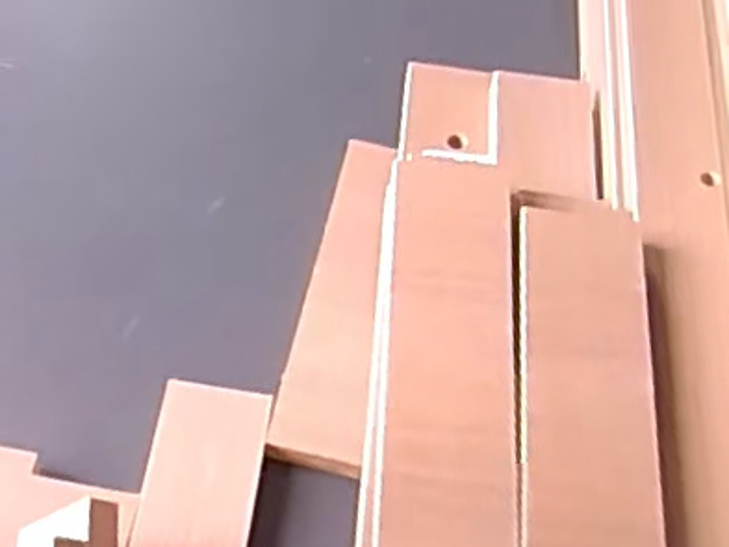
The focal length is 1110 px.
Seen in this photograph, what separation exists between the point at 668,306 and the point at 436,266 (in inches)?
4.76

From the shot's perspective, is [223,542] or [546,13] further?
[546,13]

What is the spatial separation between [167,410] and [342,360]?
10.2cm

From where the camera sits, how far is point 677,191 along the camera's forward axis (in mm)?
601

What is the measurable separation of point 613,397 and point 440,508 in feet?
0.324

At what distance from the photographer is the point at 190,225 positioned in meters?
0.722

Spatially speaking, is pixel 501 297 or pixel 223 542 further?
pixel 223 542

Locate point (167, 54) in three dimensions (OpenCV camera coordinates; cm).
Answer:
(-13.9, -15.5, 78.0)

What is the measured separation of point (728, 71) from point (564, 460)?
28.0cm

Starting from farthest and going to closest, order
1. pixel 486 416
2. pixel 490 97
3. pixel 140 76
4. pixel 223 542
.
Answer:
pixel 140 76, pixel 490 97, pixel 223 542, pixel 486 416

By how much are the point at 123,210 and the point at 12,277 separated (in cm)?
8.3

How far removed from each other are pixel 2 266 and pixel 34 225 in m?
0.035

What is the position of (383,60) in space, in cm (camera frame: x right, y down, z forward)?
(1.3, -15.4, 79.8)

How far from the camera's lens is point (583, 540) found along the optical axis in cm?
46.7

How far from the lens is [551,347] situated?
0.519 m

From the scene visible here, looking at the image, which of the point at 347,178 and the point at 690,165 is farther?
the point at 347,178

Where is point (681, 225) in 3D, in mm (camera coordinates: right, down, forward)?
(166, -25, 591)

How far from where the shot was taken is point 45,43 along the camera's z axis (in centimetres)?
78.5

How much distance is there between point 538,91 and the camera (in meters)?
0.679

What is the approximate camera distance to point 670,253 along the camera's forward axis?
0.574 metres

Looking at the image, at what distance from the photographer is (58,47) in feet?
2.576

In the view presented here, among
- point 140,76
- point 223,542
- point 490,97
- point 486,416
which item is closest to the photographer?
point 486,416

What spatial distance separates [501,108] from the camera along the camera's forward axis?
663 millimetres
